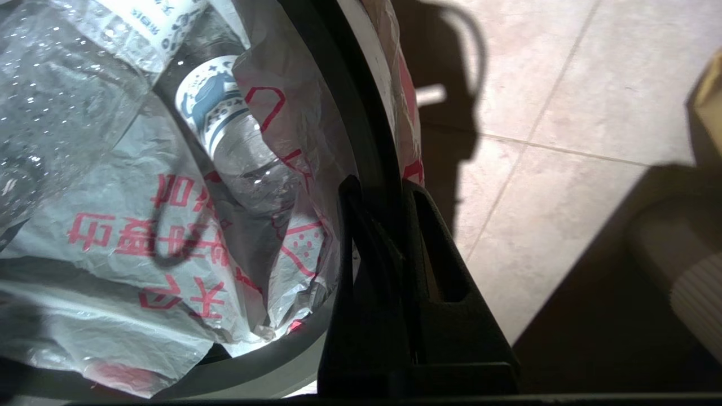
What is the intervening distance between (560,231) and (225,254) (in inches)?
19.14

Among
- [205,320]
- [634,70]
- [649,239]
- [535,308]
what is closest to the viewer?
[205,320]

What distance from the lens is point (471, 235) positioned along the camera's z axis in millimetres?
517

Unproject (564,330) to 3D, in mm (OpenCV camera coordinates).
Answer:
(367, 225, 664)

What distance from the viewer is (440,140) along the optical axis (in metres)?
0.428

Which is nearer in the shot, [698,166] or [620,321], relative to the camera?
[698,166]

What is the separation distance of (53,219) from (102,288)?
45 mm

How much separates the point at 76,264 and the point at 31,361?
0.164 feet

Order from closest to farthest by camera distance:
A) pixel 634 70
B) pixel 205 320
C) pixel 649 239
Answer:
pixel 205 320
pixel 634 70
pixel 649 239

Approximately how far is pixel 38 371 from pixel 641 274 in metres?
0.728

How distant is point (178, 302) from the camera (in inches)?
7.28

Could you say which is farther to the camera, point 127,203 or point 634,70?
point 634,70

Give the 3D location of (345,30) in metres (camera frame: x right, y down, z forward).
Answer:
(-0.004, -0.042, 0.086)

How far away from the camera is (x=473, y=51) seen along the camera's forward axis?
367 millimetres

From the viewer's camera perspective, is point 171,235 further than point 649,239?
No

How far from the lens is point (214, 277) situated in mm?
182

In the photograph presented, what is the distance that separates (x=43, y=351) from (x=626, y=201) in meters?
0.608

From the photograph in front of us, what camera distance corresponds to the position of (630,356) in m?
0.726

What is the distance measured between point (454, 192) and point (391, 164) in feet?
1.267

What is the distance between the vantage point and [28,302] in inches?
7.20

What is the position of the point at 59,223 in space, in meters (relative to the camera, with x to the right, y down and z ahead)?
(-0.158, 0.009, 0.189)

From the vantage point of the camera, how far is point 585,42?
0.366m

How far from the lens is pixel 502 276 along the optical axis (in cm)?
57.0
